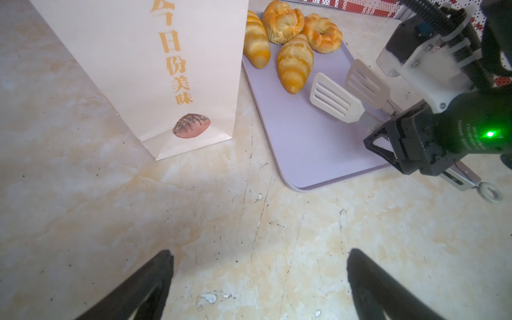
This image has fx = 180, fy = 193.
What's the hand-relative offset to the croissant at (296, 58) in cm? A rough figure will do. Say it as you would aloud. right seven centimetres; up nine centimetres; forward twenty-nine centimetres
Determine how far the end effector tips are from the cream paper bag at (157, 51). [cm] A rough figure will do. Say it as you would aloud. fourteen centimetres
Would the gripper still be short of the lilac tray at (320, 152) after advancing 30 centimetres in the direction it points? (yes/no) no
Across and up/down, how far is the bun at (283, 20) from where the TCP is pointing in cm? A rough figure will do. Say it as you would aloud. right five centimetres; up fifteen centimetres
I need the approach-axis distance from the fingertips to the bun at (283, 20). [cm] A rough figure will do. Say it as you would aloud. thirty-seven centimetres
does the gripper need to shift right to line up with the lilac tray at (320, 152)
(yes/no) yes
